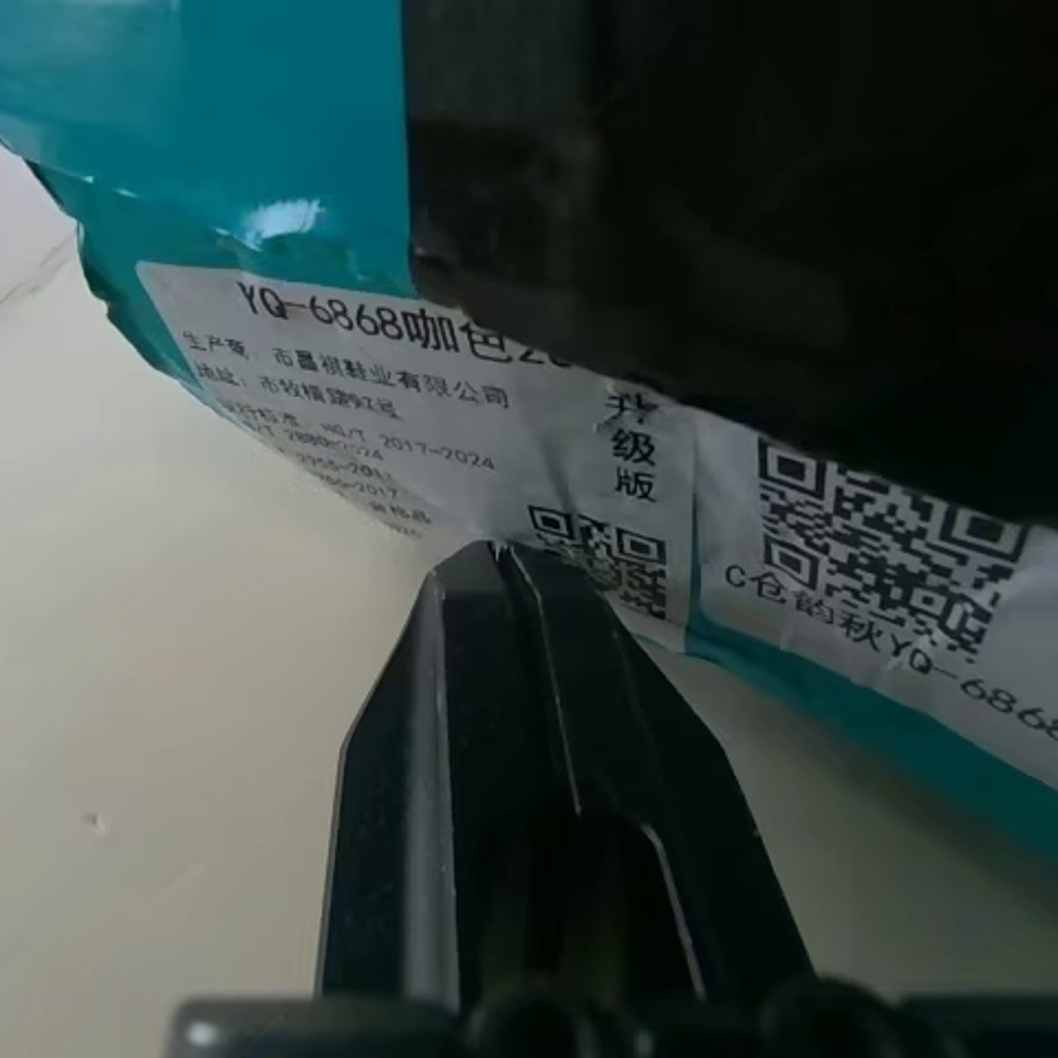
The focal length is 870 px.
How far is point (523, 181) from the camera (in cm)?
6.1
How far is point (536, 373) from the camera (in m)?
0.071
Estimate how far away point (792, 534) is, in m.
0.069
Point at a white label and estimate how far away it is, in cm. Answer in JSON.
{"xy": [439, 424], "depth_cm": 8.4}
